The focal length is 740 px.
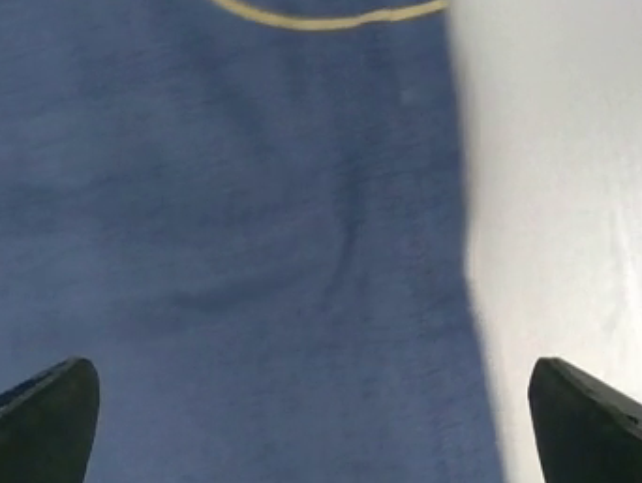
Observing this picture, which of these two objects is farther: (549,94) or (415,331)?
(415,331)

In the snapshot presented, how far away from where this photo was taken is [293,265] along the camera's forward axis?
296mm

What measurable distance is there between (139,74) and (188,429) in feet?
0.500

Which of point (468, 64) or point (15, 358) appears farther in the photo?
point (15, 358)

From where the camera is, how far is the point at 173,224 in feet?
1.006

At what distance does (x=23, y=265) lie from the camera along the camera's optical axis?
1.074ft

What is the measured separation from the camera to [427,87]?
0.899 feet

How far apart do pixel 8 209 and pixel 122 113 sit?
71mm

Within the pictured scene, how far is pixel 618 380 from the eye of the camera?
0.277 m

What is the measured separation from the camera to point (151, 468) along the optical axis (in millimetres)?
330

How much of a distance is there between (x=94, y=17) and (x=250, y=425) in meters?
0.181

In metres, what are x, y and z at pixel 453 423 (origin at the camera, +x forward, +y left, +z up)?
(0.290, -0.053, -0.073)

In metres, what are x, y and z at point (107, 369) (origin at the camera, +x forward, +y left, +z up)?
(0.326, 0.095, -0.057)

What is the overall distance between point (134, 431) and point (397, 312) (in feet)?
0.438

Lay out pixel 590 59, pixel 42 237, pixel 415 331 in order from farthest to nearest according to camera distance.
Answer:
pixel 42 237, pixel 415 331, pixel 590 59

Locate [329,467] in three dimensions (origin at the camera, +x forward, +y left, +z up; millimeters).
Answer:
(307, -4, -95)

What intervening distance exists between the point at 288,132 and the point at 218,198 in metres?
0.040

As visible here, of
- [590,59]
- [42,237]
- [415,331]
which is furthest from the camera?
[42,237]

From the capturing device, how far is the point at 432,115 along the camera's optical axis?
27.5 centimetres

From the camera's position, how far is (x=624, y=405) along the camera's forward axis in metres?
0.114

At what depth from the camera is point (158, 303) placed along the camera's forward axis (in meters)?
0.314

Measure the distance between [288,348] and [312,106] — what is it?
0.322ft

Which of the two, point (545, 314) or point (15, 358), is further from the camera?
point (15, 358)
